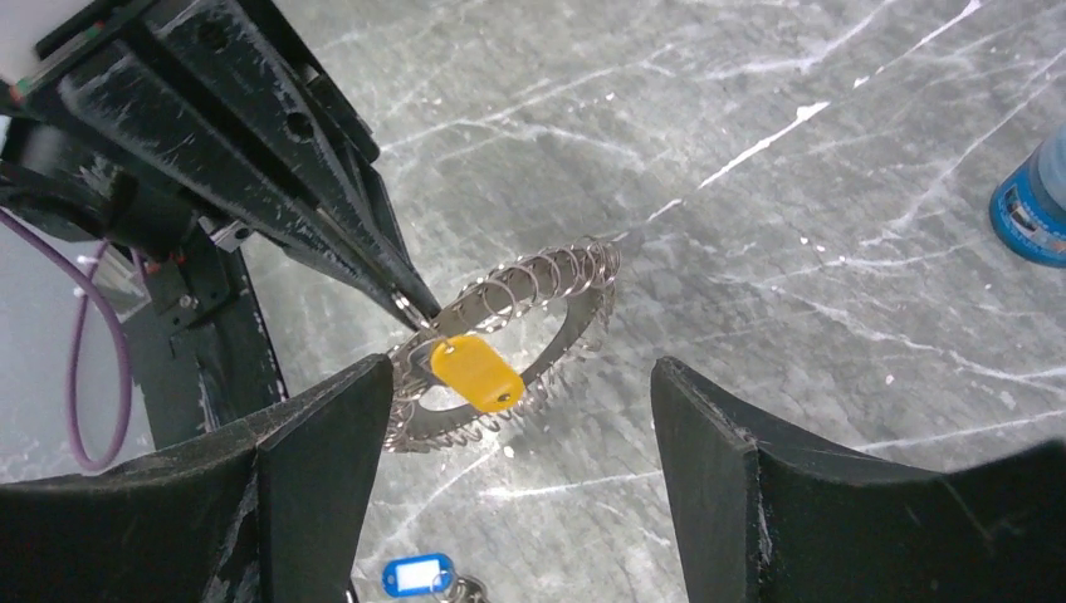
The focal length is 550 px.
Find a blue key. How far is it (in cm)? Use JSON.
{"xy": [415, 577], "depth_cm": 33.9}
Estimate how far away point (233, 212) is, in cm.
17.6
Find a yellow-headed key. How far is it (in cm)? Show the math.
Location: (475, 373)
Opposite edges: (459, 393), (496, 350)
Span in pixels = √((496 − 459)² + (393 − 350)²) = 57 px
True span ≈ 2.1 cm
Depth = focal length × true span ÷ span in pixels = 550 × 2.1 ÷ 57 = 20.3 cm
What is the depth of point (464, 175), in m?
0.421
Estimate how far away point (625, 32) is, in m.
0.418
